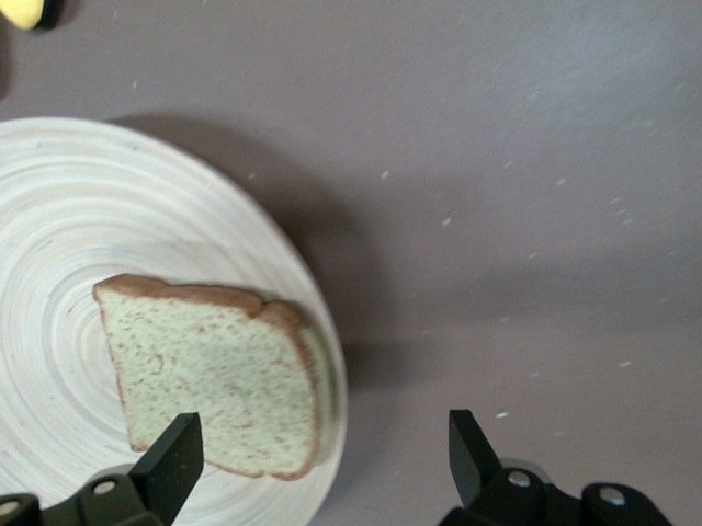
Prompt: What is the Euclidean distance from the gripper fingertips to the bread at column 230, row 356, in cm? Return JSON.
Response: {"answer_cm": 8.5}

